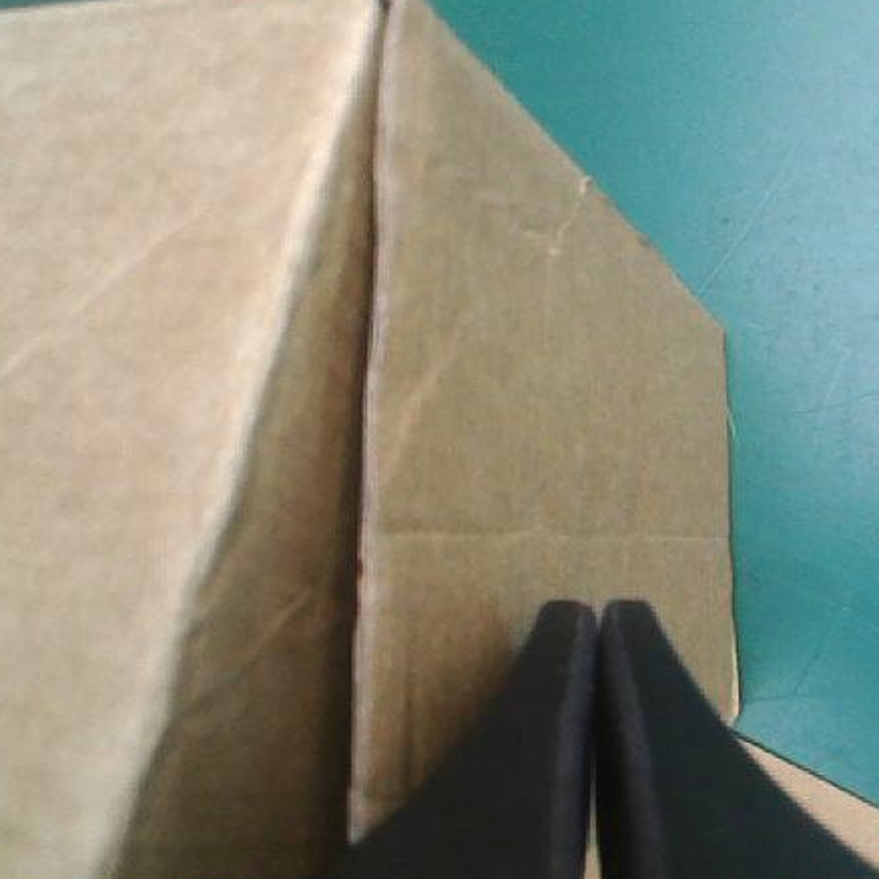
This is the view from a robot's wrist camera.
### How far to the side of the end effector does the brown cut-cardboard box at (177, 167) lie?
left by 39 millimeters

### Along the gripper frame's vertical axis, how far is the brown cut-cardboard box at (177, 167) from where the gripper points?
up by 62 millimeters

